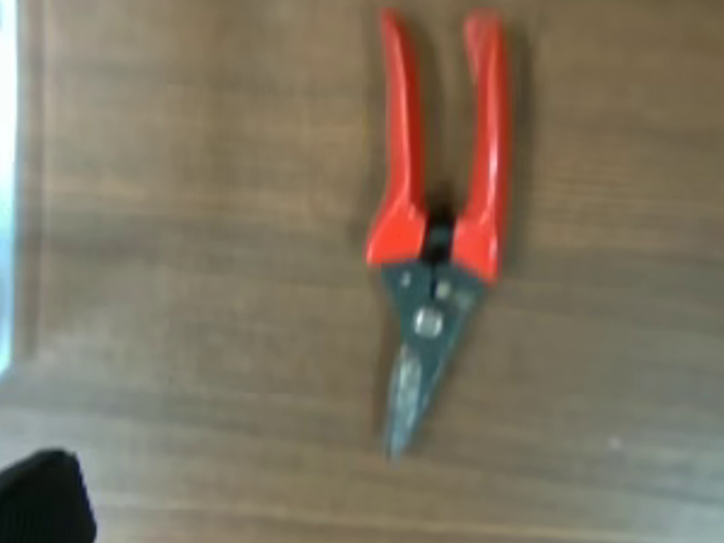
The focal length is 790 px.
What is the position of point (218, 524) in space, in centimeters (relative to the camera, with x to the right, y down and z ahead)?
(-5.6, 10.2, 33.7)

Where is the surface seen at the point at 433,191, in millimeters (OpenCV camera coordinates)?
(28, -31, 301)

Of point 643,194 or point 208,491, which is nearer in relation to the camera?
point 643,194

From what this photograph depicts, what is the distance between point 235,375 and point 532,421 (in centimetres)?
12.0

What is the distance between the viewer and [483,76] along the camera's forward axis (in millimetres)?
283

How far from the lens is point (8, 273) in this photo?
0.32 m

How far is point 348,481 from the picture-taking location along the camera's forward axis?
0.33 metres

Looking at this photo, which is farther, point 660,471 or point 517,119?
point 660,471

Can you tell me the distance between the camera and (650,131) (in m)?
0.29

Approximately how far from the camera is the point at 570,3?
0.923ft

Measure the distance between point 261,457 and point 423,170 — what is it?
0.13 meters

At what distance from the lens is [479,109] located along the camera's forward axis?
0.29m

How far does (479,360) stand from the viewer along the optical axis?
313 millimetres

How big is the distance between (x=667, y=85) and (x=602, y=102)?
26 mm

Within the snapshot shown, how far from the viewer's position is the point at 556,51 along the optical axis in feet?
0.94

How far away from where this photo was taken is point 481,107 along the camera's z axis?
28.5 cm

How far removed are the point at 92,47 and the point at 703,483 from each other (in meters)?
0.30

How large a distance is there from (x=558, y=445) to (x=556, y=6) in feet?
0.57

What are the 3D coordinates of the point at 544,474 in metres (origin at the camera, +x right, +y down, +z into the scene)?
(0.075, 0.083, 0.321)

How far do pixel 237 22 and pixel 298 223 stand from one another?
78 millimetres
